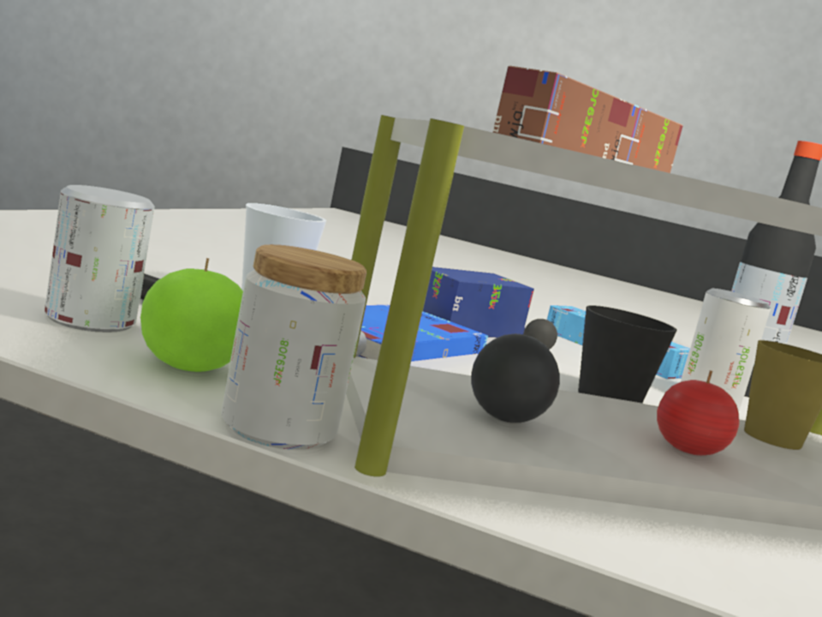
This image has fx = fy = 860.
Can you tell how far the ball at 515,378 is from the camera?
612mm
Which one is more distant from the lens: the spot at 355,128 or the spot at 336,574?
the spot at 355,128
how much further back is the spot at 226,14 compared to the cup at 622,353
2385mm
